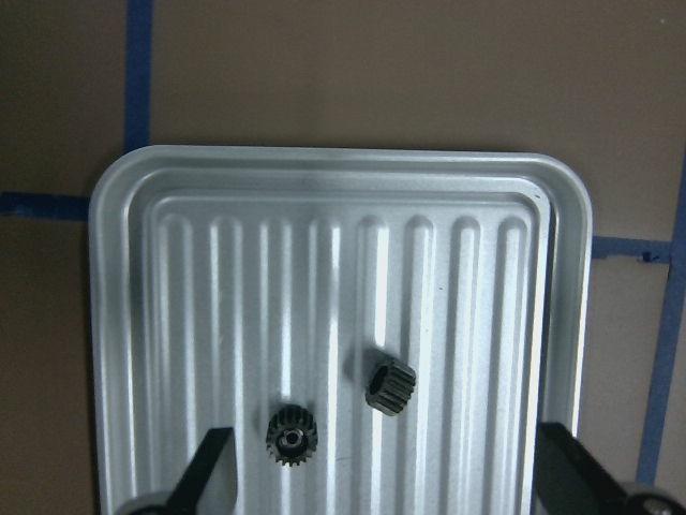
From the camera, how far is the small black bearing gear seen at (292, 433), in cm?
21.2 cm
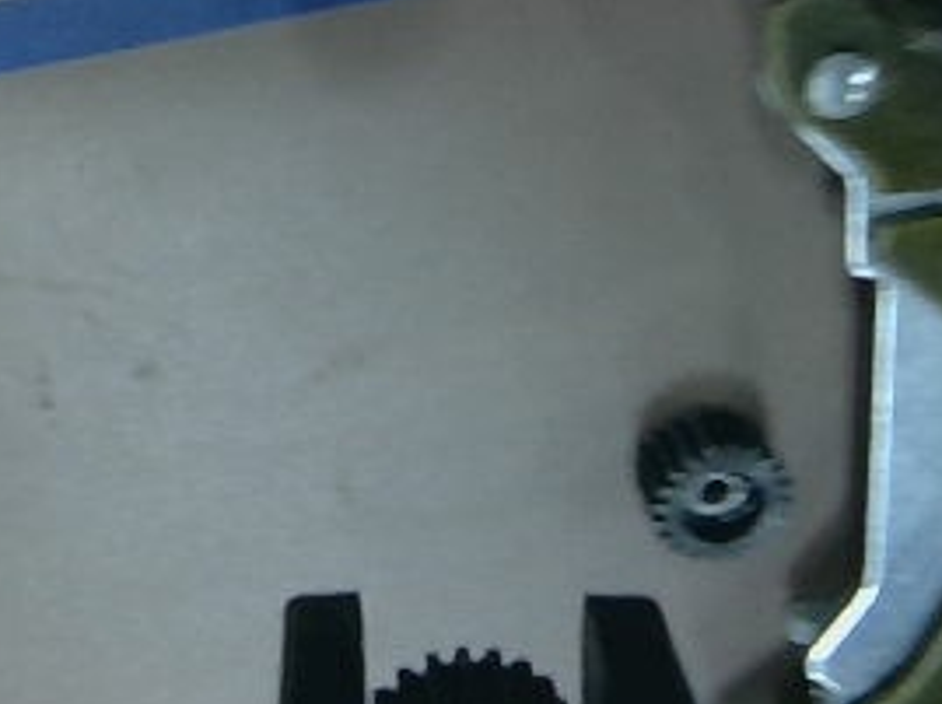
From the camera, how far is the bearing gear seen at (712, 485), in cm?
22.4 cm
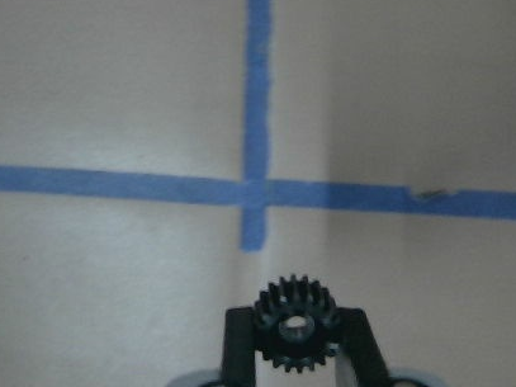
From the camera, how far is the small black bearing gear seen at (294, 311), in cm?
14.9 cm
